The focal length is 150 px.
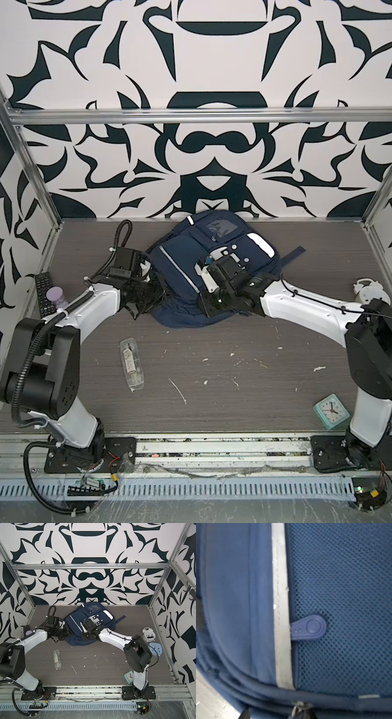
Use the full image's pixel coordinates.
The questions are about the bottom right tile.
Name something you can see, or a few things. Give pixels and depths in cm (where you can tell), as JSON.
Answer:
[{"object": "blue mesh panel", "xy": [388, 586]}, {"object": "grey reflective strip", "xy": [282, 586], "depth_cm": 9.1}]

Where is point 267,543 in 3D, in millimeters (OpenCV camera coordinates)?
(-18, -47, 100)

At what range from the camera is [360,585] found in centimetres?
9.2

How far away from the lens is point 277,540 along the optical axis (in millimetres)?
100

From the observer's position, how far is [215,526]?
0.106m

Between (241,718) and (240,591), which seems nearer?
(241,718)

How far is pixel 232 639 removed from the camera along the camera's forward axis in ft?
0.299

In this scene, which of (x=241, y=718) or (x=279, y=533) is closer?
(x=241, y=718)

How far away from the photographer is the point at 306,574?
0.318 feet

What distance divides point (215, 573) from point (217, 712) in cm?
18.0

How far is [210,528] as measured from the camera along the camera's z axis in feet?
0.346

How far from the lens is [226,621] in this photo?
0.094 meters

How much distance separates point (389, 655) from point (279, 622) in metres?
0.060

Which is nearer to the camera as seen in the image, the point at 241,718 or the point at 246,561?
the point at 241,718

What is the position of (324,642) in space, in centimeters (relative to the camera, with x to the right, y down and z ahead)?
(1.7, 1.2, 9.0)

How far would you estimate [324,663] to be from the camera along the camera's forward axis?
0.287 feet

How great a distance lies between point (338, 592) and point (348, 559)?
0.020 m

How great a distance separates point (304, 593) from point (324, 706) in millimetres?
64
